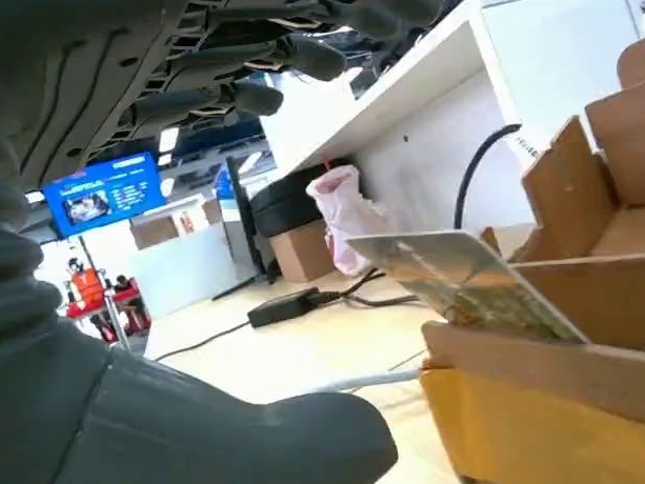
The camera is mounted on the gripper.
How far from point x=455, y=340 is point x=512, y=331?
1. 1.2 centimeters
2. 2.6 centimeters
2.
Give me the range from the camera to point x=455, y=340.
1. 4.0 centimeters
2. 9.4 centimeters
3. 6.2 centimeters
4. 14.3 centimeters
4.
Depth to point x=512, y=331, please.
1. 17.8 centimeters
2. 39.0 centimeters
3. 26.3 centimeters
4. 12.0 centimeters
4.
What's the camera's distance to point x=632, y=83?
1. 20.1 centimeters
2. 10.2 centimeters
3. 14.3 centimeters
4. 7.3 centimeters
1.
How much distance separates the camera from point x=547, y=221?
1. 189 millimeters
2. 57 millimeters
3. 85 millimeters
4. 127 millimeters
1.
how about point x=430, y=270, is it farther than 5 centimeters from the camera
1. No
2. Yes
2.
